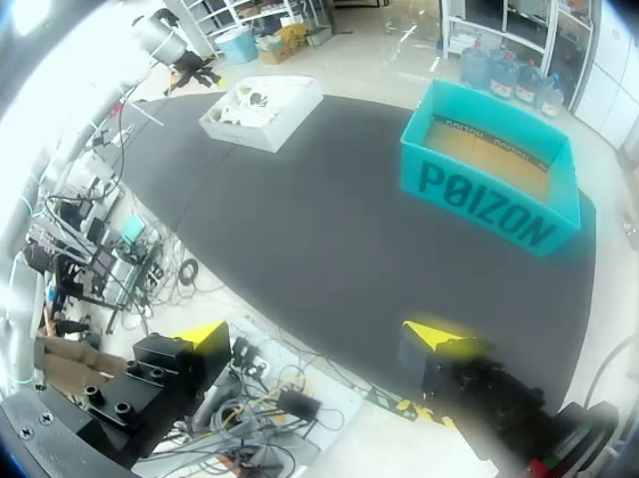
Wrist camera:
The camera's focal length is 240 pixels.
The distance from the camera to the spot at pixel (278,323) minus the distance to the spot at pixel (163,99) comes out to -0.9 m.
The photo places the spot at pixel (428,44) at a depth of 2.1 m.
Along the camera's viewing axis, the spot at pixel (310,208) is 0.6 m out.
